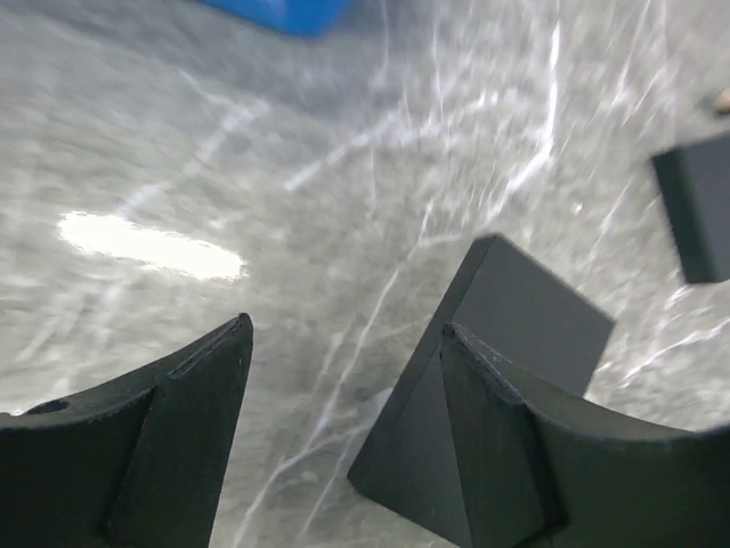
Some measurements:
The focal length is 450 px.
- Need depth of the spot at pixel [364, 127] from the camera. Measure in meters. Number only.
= 0.261
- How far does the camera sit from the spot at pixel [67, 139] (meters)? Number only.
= 0.215
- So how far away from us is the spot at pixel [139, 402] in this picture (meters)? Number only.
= 0.079
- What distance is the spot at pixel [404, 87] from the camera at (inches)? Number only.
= 10.7
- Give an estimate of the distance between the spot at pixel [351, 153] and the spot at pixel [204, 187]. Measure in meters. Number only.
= 0.084
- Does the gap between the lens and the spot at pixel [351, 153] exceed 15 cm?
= Yes
